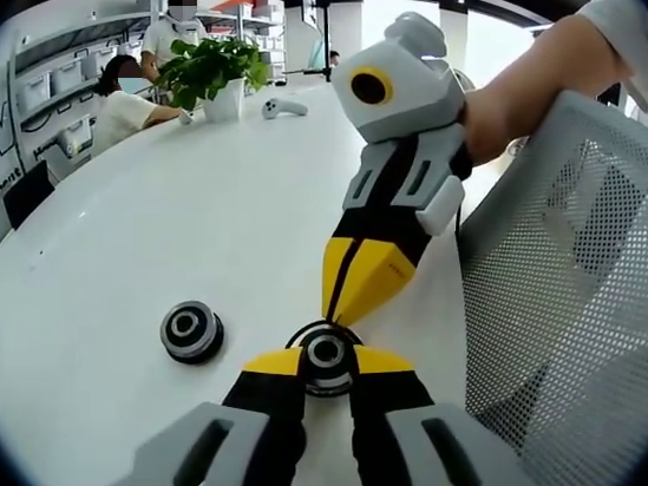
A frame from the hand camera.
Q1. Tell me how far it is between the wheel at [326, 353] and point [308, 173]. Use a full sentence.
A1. The distance from the wheel at [326, 353] to point [308, 173] is 0.251 m.

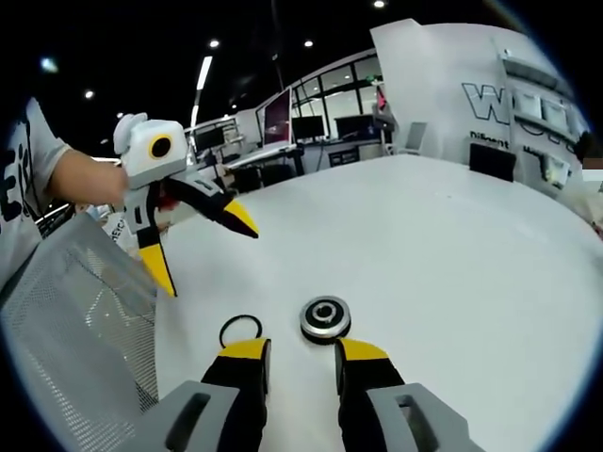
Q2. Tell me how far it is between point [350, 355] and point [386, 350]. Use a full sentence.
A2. The distance from point [350, 355] to point [386, 350] is 0.075 m.

